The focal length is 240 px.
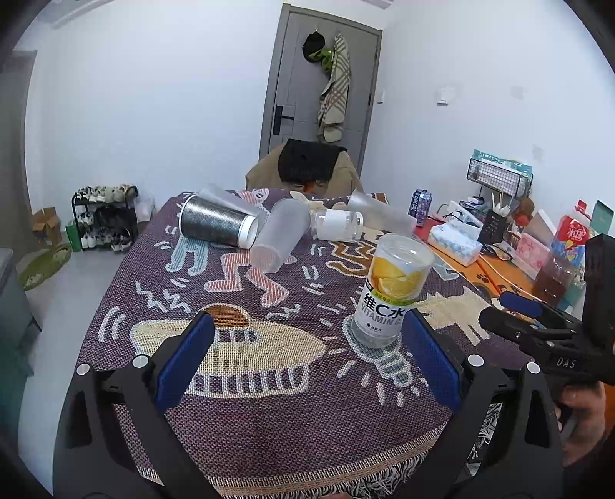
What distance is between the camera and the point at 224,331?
26.0 centimetres

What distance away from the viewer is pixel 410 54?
1153 millimetres

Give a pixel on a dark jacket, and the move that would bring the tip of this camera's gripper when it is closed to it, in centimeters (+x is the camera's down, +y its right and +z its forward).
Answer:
[308, 159], offset (-45.7, 0.3, 97.6)

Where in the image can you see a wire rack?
[500, 175]

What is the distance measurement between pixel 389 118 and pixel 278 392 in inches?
73.15

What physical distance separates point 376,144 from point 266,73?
1.042 metres

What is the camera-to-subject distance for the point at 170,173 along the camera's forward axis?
5.170 feet

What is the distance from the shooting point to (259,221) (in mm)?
444

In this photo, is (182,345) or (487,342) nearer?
(182,345)

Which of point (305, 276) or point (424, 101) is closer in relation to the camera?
point (305, 276)

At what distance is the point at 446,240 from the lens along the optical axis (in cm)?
53.7

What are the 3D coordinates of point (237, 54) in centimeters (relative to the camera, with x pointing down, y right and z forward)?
(-142.5, -52.2, 127.1)

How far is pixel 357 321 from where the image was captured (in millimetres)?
263

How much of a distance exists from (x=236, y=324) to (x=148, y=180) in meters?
1.844

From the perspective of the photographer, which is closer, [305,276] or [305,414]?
[305,414]

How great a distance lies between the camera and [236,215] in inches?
15.88

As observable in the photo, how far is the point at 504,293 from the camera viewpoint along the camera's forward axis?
19.7 centimetres

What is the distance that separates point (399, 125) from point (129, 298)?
1.758 metres

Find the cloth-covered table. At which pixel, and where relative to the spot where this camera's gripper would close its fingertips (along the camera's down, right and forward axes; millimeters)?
(269, 415), offset (120, -34, 43)

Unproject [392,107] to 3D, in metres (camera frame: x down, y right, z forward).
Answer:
(-1.042, 0.637, 1.479)
